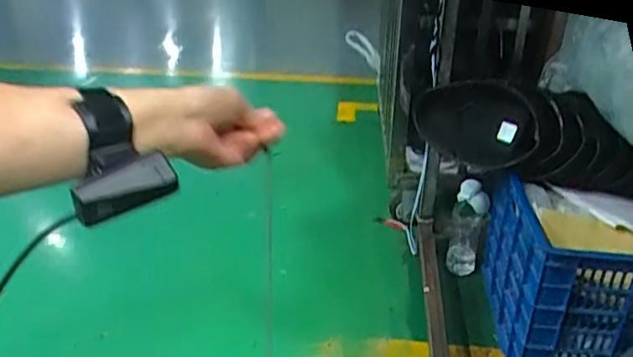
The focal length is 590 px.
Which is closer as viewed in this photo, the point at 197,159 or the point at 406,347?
the point at 197,159

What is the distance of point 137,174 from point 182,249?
289 mm

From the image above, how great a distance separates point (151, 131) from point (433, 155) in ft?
3.067

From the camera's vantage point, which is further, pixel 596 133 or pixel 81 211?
pixel 596 133

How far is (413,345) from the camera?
1.130m

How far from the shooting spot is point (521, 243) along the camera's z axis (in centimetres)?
107.7

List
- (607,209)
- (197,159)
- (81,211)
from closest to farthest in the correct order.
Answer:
(81,211), (197,159), (607,209)

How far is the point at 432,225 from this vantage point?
1424 mm

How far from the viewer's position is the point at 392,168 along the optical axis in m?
1.535

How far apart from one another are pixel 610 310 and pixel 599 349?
84mm

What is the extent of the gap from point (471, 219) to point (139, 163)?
3.409 feet

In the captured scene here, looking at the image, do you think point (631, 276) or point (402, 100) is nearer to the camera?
point (631, 276)

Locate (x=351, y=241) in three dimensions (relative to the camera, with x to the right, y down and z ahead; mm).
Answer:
(88, 160, 1491)

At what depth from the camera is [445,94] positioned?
1.166m

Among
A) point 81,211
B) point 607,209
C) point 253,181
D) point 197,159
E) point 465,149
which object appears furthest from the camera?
point 465,149

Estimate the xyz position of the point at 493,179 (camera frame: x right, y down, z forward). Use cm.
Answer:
(37.2, 0.3, 124.0)

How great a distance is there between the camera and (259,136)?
1.765 feet

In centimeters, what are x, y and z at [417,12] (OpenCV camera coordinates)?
(23.7, -38.9, 138.6)

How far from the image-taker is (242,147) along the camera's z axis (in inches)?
21.25

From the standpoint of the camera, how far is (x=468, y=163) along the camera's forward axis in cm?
129.9

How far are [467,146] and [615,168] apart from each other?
0.296 m

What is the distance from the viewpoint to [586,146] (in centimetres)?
108.1

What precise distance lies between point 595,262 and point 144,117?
2.519 ft
